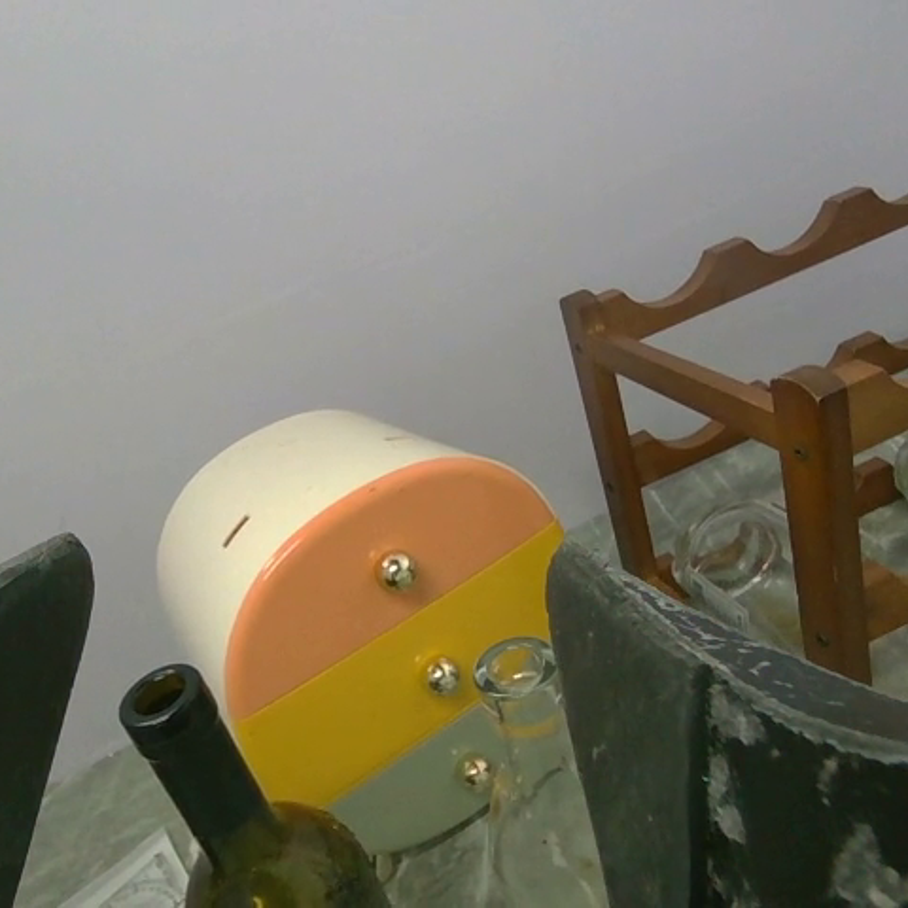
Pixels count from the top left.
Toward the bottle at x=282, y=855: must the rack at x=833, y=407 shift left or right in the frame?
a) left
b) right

a

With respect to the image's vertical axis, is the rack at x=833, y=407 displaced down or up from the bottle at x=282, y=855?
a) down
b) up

b

